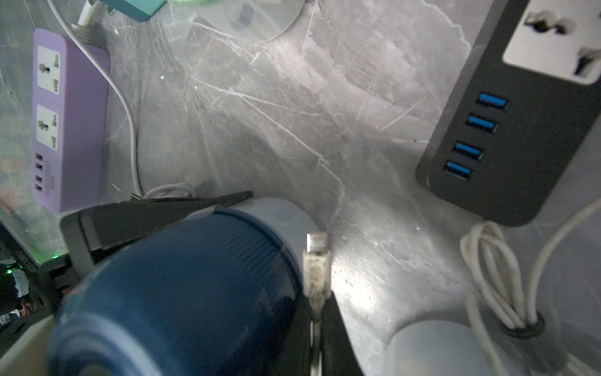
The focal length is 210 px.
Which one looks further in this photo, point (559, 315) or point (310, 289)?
point (559, 315)

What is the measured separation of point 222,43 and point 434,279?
8.77 inches

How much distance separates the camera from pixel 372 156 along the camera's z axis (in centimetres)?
14.1

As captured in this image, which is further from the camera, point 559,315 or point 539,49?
point 559,315

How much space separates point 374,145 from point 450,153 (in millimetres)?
47

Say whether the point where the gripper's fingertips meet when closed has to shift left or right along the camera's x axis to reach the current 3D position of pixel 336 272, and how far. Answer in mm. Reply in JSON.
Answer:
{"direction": "right", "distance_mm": 20}

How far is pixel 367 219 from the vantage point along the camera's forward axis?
14.7 cm

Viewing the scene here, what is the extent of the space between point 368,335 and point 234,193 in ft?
0.465

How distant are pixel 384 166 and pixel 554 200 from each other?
0.296 ft

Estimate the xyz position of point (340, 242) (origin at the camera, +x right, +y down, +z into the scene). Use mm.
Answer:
(23, 41, 155)

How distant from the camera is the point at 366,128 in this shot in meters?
0.140

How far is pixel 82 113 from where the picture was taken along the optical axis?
0.201 m

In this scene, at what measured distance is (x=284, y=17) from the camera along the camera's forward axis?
0.445ft

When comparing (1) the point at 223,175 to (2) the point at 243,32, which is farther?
(1) the point at 223,175

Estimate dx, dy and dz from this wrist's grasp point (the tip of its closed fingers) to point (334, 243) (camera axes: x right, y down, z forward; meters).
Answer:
(0.018, -0.009, 0.061)

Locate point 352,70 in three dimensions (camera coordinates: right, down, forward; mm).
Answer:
(28, -69, 139)

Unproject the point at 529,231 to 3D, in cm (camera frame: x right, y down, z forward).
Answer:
(12.5, 2.6, 12.0)

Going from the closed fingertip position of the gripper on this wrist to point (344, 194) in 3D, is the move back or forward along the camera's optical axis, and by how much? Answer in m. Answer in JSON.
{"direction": "forward", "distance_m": 0.055}

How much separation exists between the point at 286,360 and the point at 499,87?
0.419 feet

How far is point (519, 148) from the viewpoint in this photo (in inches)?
3.65

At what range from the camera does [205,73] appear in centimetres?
17.4

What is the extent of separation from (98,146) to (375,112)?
27.9cm

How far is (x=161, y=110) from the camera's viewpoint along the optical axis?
7.64 inches

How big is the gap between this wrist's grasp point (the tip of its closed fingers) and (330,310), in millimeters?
23

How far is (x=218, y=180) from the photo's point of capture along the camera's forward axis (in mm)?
183

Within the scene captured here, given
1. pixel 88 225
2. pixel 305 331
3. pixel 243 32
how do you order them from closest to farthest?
1. pixel 305 331
2. pixel 88 225
3. pixel 243 32

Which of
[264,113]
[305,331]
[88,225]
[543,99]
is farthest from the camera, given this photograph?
[264,113]
